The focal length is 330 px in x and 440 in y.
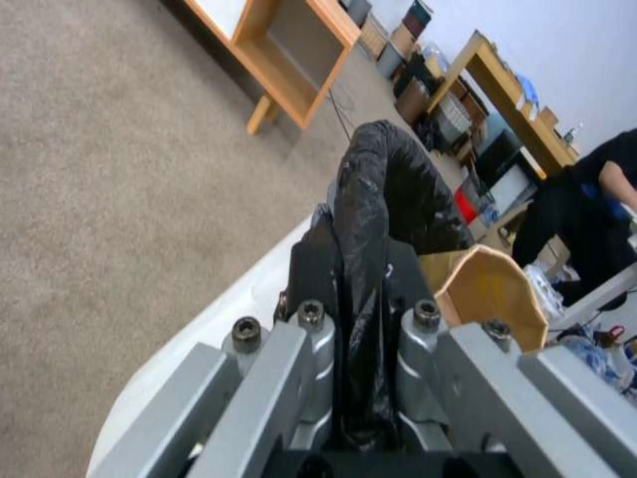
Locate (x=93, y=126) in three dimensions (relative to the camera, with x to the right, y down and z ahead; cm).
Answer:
(-51.0, -19.0, 71.9)

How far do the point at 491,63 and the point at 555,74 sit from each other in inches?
46.83

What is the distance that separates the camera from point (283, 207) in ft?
3.425

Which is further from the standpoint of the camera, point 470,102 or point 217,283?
point 470,102

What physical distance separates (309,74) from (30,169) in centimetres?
94.5

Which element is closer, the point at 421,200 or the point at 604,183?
the point at 421,200

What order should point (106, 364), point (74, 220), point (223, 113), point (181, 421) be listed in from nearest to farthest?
1. point (181, 421)
2. point (106, 364)
3. point (74, 220)
4. point (223, 113)

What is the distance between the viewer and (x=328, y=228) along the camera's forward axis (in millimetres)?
103

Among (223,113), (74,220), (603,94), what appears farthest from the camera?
(603,94)

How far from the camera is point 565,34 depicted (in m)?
3.262

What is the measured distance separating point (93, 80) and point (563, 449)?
100.0cm

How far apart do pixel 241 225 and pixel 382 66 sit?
9.636ft

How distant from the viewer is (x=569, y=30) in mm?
3246

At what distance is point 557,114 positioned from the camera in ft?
11.414

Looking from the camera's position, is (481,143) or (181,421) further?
(481,143)

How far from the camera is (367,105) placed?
2.368 meters

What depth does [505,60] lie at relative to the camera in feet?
11.479

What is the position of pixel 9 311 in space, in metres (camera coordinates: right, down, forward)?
(-0.455, 0.080, 0.467)

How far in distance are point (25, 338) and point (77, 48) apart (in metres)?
0.607

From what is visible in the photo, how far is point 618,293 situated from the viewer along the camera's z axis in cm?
182.7

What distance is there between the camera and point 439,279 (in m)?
0.197

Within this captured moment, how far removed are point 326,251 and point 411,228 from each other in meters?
0.134

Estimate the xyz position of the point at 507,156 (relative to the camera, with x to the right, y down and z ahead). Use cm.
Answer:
(182.1, -59.6, 309.5)
